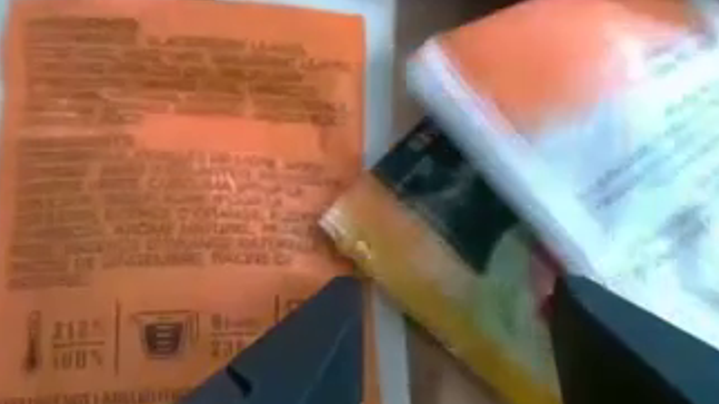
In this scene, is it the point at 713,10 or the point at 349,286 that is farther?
the point at 713,10

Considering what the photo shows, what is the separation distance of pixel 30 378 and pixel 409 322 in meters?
0.06

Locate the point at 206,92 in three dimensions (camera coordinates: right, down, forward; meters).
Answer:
(-0.025, -0.018, 0.119)

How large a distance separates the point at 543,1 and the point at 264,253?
0.07m

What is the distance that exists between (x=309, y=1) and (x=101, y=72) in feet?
0.12

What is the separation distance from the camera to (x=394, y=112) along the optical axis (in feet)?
0.41

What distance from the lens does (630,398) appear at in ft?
0.26

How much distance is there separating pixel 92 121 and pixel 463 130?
0.06 meters

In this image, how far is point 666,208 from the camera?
0.386 ft

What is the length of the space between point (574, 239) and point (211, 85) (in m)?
0.06

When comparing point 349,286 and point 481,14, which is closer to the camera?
point 349,286

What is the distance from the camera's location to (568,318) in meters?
0.10

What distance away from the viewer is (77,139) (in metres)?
0.12

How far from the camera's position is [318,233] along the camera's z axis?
115mm

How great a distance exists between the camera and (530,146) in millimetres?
117

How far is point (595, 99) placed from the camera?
0.12m

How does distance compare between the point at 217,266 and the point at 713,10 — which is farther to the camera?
the point at 713,10

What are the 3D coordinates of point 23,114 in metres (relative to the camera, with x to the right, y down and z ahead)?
(-0.052, -0.014, 0.116)

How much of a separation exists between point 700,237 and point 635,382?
1.99 inches

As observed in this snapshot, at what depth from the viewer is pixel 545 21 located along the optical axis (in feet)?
0.41

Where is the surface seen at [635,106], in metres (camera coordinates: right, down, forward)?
(0.047, -0.016, 0.121)
